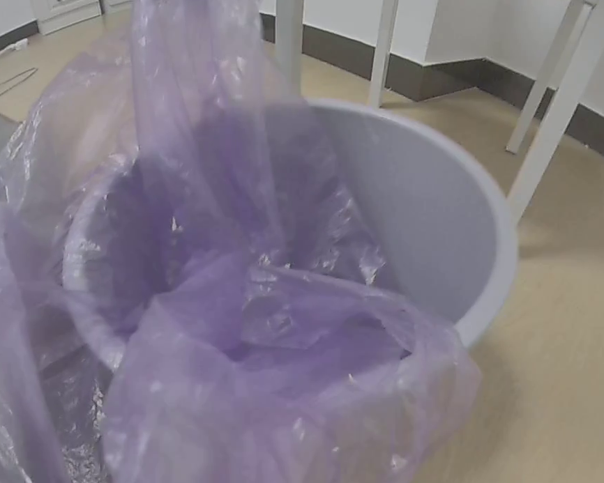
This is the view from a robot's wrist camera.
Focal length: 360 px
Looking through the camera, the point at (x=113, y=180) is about 19.5 centimeters away.
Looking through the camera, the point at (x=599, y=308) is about 39.8 centimeters away.
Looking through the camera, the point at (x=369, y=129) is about 25.8 centimeters away.
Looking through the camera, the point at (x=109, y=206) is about 18.6 centimeters away.
